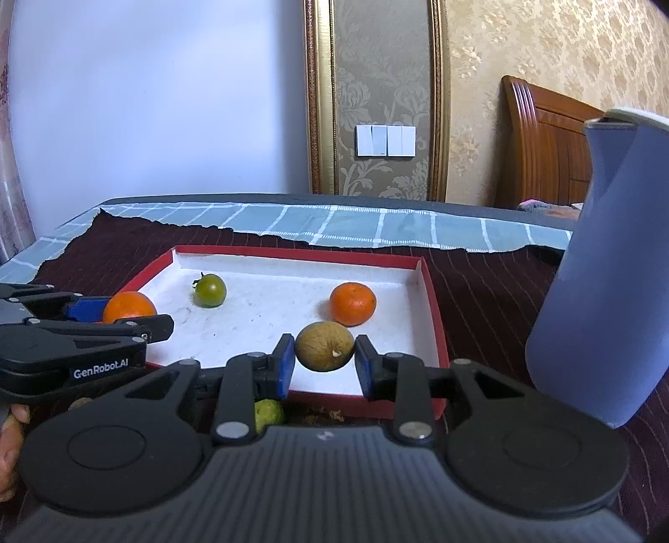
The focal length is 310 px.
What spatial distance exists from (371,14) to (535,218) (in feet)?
2.250

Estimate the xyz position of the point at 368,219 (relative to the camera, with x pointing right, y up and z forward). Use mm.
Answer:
(75, 78, 525)

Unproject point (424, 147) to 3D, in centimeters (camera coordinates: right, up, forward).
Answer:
(29.6, 34.7, 84.3)

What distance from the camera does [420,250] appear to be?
0.406 m

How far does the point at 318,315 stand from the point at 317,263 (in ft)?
0.245

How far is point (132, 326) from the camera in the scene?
0.155 meters

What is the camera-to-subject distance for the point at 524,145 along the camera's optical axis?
774 mm

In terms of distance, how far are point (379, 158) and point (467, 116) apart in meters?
0.349

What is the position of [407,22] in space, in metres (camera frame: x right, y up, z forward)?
(0.237, 0.692, 0.664)

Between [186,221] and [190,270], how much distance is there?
23.1 centimetres

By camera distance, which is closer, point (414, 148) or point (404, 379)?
point (404, 379)

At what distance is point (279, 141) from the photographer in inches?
35.46

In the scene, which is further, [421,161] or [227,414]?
[421,161]

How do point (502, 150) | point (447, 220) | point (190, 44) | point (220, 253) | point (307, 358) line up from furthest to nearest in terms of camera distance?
1. point (502, 150)
2. point (190, 44)
3. point (447, 220)
4. point (220, 253)
5. point (307, 358)

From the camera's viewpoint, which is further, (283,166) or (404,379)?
(283,166)

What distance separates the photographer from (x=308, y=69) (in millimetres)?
714

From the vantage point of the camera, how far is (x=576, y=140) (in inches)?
31.09

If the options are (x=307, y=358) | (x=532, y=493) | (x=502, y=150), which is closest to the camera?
(x=532, y=493)

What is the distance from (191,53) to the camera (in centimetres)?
74.5

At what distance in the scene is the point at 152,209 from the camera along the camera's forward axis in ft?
2.178

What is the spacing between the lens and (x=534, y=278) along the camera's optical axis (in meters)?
0.344

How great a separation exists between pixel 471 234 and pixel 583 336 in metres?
0.330

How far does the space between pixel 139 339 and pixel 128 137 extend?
1028mm
